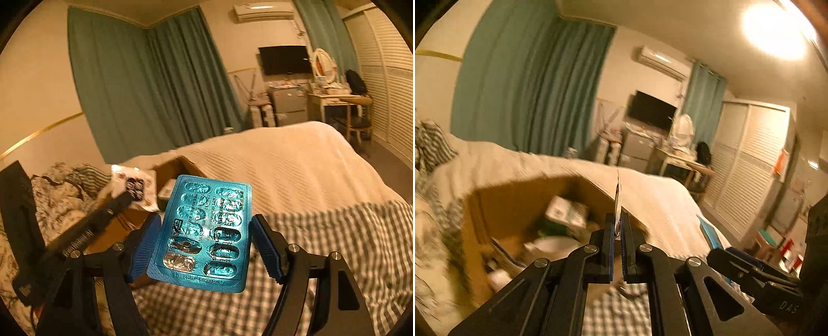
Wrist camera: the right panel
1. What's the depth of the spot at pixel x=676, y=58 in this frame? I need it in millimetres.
1904 mm
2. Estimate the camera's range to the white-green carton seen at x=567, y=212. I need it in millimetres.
293 mm
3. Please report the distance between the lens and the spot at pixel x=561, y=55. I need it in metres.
1.706 m
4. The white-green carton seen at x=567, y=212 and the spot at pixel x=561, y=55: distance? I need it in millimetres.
2399 mm
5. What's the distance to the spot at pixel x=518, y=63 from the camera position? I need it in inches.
42.0 in
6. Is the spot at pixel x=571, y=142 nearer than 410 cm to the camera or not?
Yes
